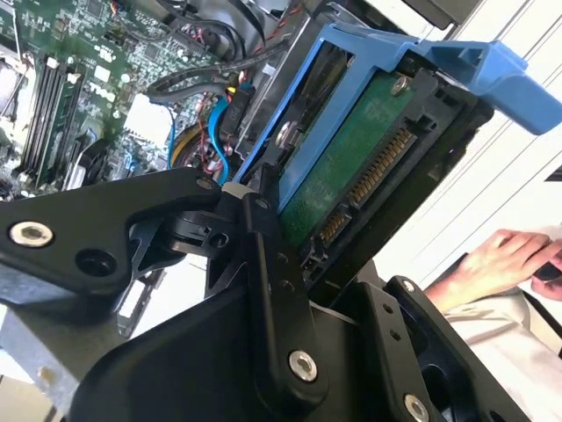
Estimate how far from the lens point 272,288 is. Approximately 8.0 cm.
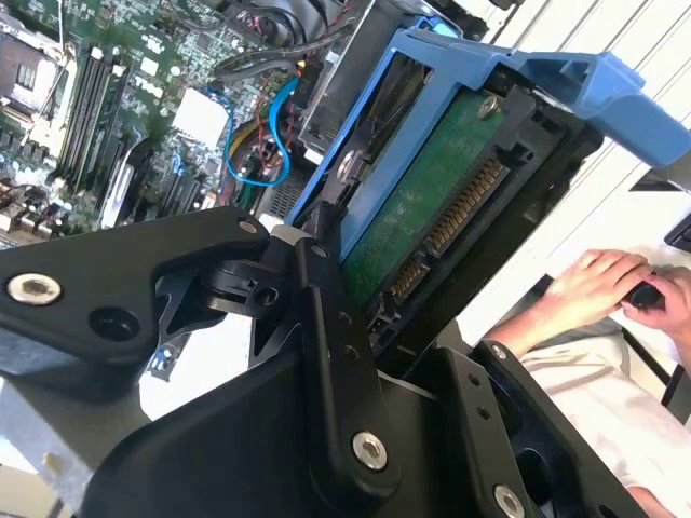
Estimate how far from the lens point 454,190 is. Approximately 9.8 cm.
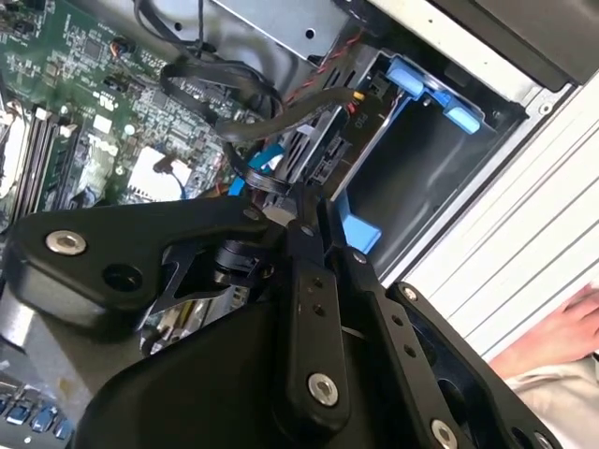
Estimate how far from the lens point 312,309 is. Approximately 8.4 cm.
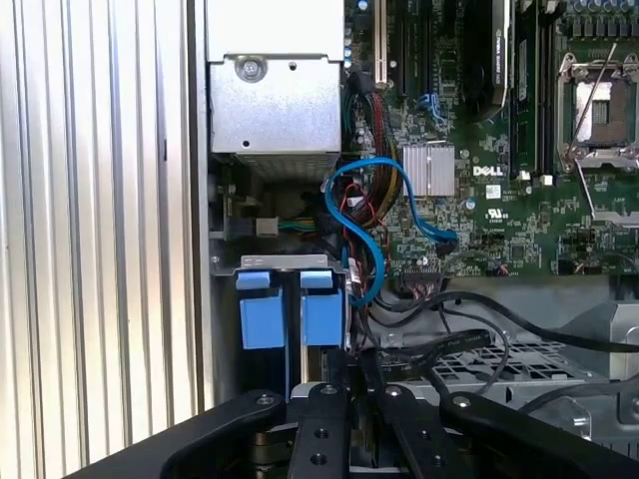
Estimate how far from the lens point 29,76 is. Approximately 33.3 cm.
